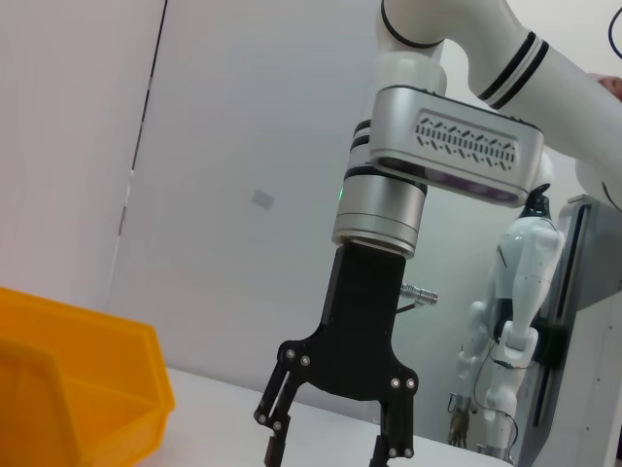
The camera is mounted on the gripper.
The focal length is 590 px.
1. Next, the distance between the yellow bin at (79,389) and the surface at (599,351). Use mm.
roughly 1708 mm
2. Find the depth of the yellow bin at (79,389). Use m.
roughly 0.507 m
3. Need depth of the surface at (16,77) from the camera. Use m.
roughly 0.608 m
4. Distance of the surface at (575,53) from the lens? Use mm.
roughly 2208 mm
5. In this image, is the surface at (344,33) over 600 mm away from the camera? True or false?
true
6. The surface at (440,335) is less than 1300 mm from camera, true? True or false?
false
